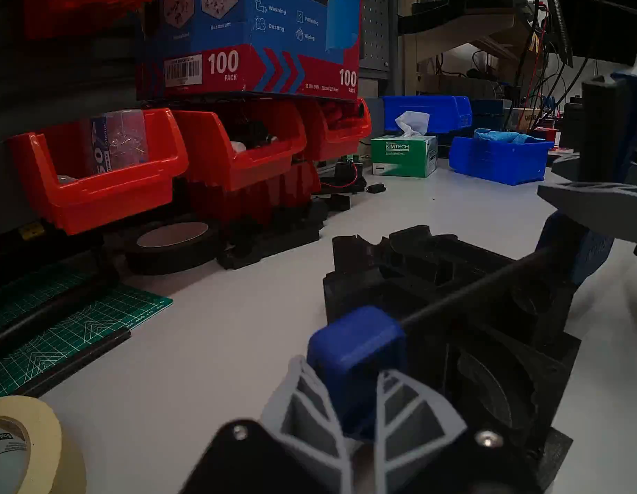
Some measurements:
From this vantage point, how far off is the point at 116,215? In this image, the depth of the point at 116,215 is roughly 9.7in.
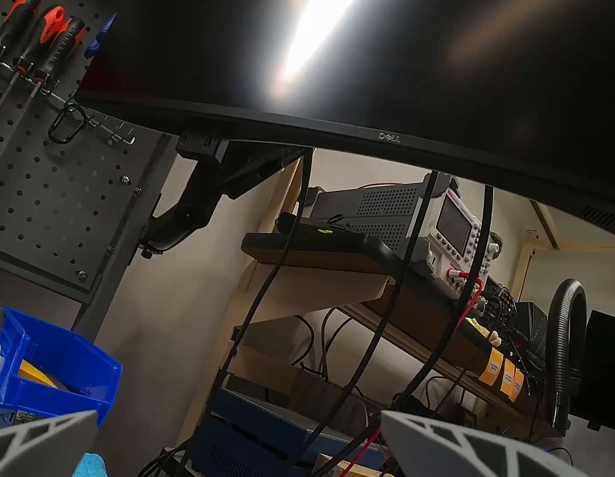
From this vantage point, how far off is the point at 411,194? In this image, the depth of the point at 411,194 is roughly 28.3in.
